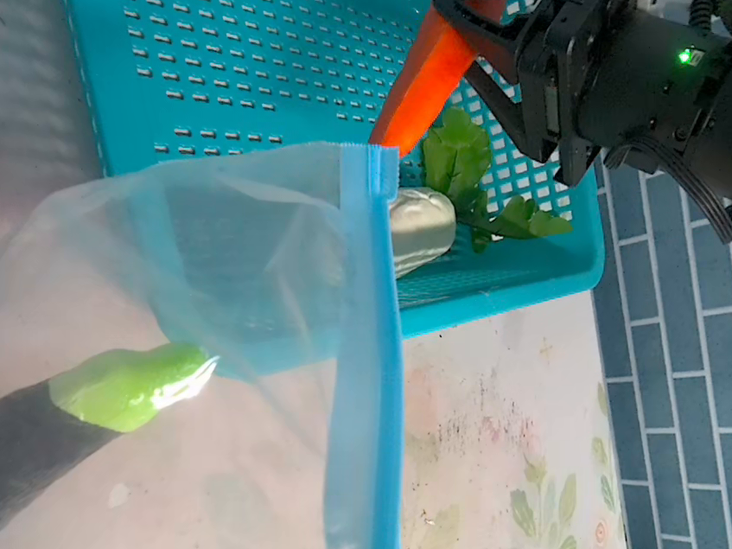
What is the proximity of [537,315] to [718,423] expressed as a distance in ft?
0.898

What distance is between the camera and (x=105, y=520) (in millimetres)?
259

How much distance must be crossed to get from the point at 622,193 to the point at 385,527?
0.699 metres

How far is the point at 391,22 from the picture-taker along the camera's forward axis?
1.517 feet

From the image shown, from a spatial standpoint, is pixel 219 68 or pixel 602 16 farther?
pixel 219 68

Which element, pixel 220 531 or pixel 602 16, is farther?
pixel 220 531

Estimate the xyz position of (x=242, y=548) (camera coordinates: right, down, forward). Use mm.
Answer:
(-67, 139, 297)

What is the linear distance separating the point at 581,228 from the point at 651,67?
0.572ft

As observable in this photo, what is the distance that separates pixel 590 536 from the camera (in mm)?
577

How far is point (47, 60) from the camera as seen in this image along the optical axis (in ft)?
0.966

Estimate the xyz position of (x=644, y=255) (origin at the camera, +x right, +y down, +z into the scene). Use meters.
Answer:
(0.335, -0.015, 0.695)

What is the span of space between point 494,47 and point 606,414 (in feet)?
1.603

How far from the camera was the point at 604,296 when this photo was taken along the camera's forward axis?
73.0 centimetres

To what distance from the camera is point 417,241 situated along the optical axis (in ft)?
1.212

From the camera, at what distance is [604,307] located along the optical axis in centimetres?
73.0

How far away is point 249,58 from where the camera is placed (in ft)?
1.196

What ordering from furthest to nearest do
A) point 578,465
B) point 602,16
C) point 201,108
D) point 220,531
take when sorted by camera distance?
point 578,465 > point 201,108 > point 220,531 > point 602,16

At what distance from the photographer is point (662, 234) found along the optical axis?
0.681m

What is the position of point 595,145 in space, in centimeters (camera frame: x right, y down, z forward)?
(11.2, -5.5, 28.9)

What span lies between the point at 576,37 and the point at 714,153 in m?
0.072

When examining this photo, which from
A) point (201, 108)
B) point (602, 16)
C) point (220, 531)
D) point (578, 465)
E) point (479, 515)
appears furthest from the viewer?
point (578, 465)

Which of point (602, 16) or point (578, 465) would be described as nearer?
point (602, 16)

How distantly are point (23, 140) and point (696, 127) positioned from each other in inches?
11.48
